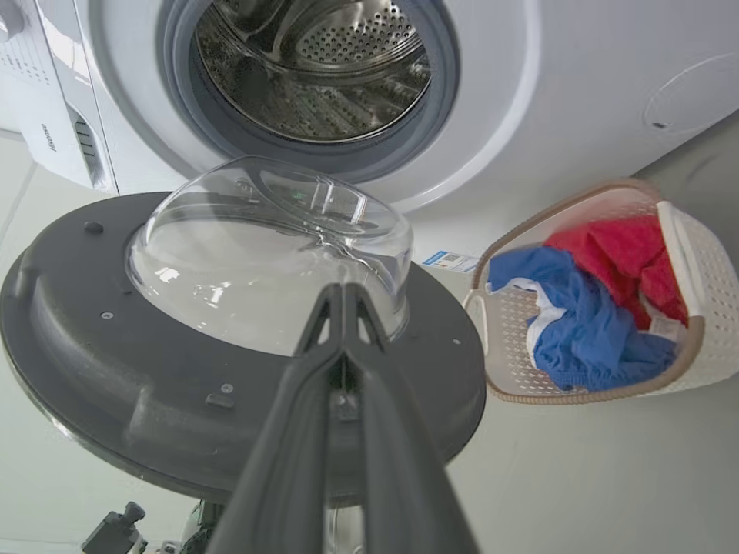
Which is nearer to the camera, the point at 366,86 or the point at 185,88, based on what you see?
the point at 185,88

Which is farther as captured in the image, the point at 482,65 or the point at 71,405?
the point at 482,65

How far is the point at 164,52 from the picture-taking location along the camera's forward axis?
14.94 inches

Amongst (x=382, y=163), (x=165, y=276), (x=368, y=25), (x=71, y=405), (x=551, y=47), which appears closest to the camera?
(x=71, y=405)

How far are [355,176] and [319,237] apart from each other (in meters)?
0.281

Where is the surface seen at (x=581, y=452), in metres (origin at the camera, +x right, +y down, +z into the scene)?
(0.312, 0.260, 0.584)

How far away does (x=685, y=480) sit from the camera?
1.514 feet

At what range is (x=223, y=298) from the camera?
28.6 cm

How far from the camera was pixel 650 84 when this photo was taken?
1.365 ft

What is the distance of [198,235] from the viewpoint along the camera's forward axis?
1.002ft

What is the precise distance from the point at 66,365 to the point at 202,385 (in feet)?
0.298

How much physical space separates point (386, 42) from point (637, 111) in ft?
1.639

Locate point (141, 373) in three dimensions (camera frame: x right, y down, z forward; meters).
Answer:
(-0.144, 0.061, 0.228)

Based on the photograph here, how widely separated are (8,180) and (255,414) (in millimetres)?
1312

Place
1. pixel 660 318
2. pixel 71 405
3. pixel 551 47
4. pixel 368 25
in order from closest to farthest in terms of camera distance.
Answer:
pixel 71 405 → pixel 551 47 → pixel 660 318 → pixel 368 25

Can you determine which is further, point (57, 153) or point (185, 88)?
point (57, 153)

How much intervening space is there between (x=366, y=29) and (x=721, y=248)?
67.2 centimetres

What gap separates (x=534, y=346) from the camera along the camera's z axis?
0.573 m

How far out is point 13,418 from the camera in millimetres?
856

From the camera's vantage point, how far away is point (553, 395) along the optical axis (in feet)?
1.562

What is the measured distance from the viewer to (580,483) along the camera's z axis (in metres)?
0.578

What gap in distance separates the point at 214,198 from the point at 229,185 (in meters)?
0.023

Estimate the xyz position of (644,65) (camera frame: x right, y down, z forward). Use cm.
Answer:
(27.6, -21.4, 39.4)
